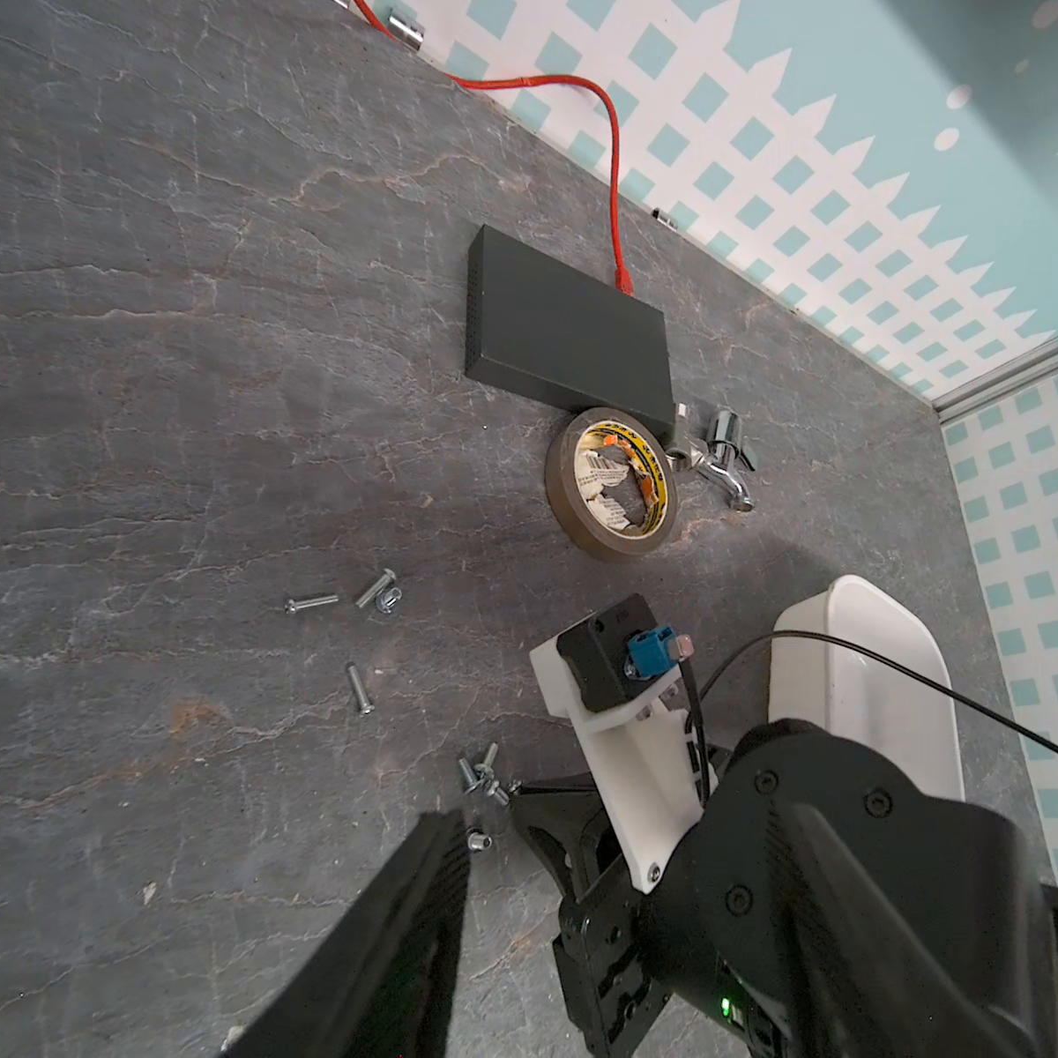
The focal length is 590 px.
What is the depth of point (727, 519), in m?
0.482
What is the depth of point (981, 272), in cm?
69.5
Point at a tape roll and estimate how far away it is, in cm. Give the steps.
Position in the image: (609, 468)
Endpoints: (566, 429), (658, 545)
Apparent size = √((658 - 566)² + (545 - 429)²) = 148 px
Actual size ≈ 9.6 cm
Distance from the camera = focal length × actual size / apparent size = 590 × 9.6 / 148 = 38.3 cm
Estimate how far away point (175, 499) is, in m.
0.260
